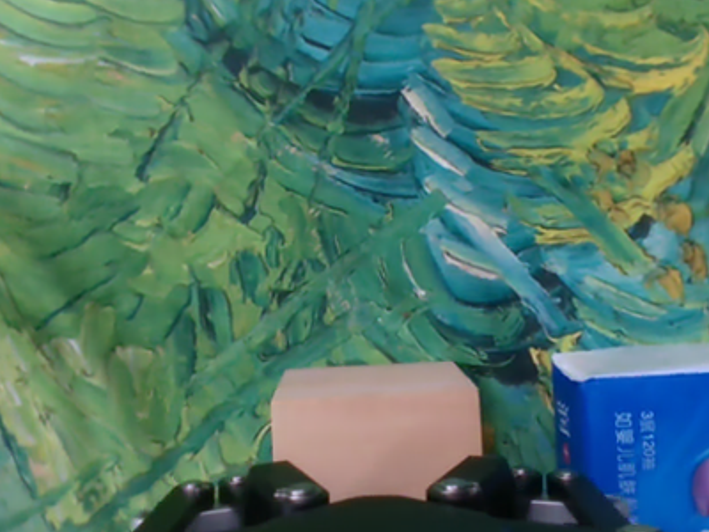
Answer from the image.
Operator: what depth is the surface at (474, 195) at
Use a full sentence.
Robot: The surface at (474, 195) sits 11.3 inches from the camera.
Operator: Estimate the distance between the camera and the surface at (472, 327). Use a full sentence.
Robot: The distance between the lens and the surface at (472, 327) is 11.4 inches.
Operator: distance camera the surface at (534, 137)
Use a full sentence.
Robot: Measured from the camera, the surface at (534, 137) is 11.3 inches away.
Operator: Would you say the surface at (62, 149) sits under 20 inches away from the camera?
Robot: Yes.
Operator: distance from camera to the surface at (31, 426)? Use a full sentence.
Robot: The surface at (31, 426) lies at roughly 11.2 inches from the camera.
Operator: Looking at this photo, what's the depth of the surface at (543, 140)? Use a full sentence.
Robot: The distance between the lens and the surface at (543, 140) is 11.3 inches.
